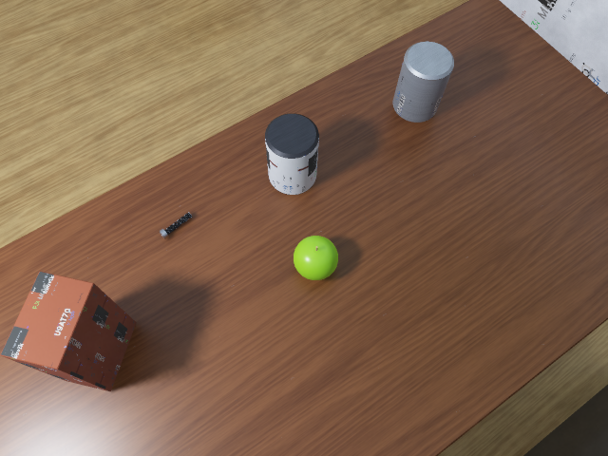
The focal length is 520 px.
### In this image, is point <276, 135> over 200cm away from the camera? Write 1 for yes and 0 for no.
0

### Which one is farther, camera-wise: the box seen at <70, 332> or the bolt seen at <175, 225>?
The bolt.

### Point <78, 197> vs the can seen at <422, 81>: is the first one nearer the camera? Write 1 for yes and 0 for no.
0

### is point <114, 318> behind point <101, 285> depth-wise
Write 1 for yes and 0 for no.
0

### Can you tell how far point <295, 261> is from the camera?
70.5cm.

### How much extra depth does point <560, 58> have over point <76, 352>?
36.3cm.

